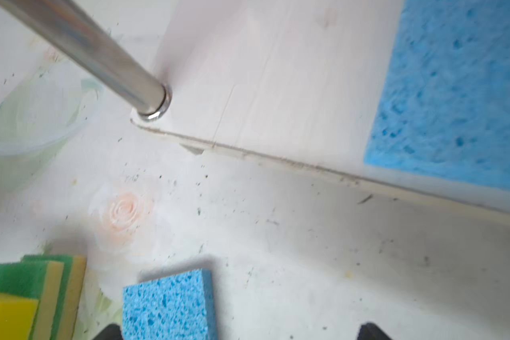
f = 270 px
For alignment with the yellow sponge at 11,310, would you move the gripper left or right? left
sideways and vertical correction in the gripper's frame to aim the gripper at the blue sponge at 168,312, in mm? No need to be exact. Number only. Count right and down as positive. [-52, 86]
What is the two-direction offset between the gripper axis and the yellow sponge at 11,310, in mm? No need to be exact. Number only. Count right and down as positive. [-170, 82]
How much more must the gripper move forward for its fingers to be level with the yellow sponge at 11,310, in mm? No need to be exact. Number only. 82
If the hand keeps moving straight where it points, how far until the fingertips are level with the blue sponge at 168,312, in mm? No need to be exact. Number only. 82
